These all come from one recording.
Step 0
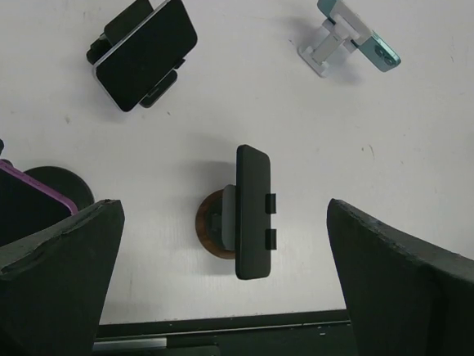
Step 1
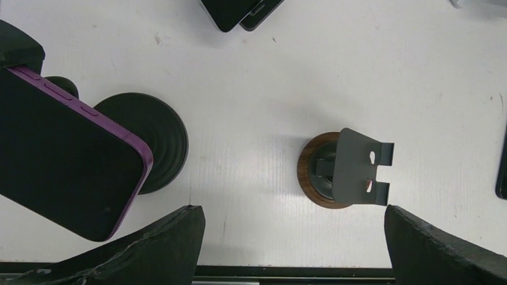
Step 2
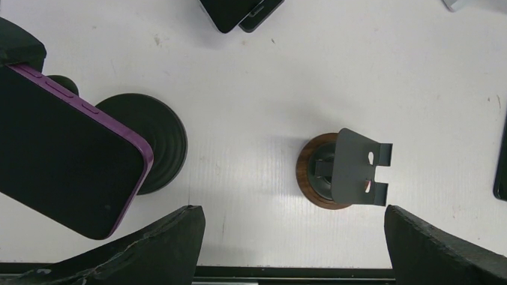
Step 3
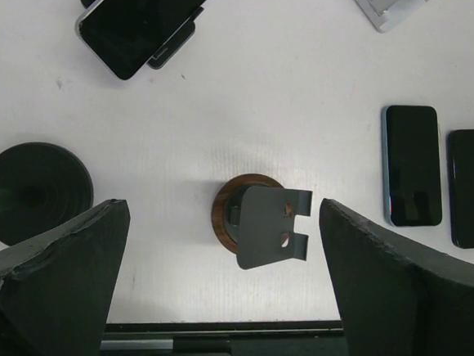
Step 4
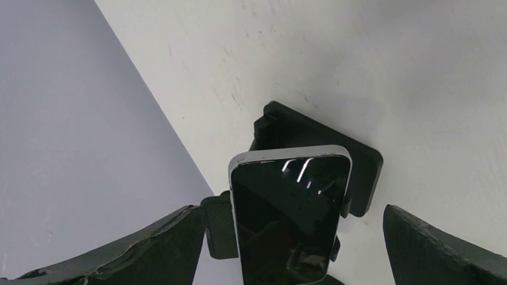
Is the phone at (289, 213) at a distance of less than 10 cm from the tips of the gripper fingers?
Yes.

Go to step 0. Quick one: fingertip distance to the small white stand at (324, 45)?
43.8 cm.

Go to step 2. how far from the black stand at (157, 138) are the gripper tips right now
26.0 cm.

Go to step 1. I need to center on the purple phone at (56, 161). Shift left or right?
Left.

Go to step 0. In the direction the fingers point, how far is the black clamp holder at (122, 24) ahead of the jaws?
29.2 cm.

